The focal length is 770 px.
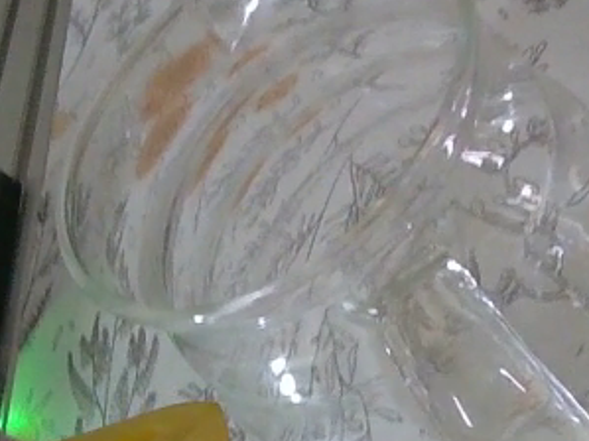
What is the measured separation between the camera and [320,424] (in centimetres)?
19.7

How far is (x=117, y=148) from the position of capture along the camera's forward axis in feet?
1.018

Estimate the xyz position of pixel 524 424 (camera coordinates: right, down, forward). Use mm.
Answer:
(49, 44, 164)

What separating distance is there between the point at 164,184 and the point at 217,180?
2.4cm

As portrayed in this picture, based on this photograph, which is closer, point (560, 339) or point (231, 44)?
point (560, 339)

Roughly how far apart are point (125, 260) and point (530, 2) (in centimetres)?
15.8

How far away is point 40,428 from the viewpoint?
26.1cm

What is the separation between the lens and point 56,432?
0.256 meters

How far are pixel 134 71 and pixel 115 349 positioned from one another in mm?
125

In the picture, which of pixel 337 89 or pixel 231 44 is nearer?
pixel 337 89

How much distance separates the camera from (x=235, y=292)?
0.236 metres

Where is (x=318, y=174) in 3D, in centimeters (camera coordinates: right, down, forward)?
(0.8, -1.5, 24.6)

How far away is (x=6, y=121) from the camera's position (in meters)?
0.372

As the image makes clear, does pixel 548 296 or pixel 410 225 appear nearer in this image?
pixel 548 296

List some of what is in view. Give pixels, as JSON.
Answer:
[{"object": "clear glass dripper", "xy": [333, 205]}]

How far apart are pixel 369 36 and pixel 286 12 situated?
0.044 metres

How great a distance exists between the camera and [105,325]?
0.878ft

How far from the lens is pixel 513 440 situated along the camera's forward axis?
0.165 m
